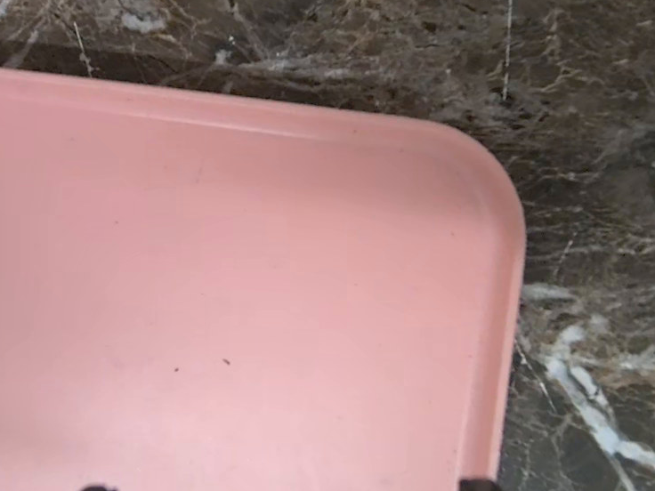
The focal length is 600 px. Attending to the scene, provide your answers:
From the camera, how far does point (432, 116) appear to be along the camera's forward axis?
0.198 meters

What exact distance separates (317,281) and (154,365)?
0.064m

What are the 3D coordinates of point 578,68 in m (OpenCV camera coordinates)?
(0.080, -0.054, 0.193)

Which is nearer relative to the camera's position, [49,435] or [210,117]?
[210,117]

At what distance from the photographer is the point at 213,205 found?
20.1cm

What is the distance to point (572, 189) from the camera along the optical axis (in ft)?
0.648

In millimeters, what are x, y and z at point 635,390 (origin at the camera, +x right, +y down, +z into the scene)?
(98, 42, 205)

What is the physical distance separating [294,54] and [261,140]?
30 mm

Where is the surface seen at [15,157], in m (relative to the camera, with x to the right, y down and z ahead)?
(-0.110, -0.029, 0.202)

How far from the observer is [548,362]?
0.672ft

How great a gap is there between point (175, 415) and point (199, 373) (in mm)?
17

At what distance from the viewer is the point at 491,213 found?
192 millimetres

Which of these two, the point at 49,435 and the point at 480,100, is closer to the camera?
the point at 480,100

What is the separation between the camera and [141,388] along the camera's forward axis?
0.212 m

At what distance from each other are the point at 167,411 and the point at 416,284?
0.095m

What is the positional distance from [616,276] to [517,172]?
4.4 centimetres

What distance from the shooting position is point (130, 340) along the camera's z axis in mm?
210

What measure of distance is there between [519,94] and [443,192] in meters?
0.039

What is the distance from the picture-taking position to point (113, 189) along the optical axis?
0.664 ft

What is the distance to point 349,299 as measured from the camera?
203mm
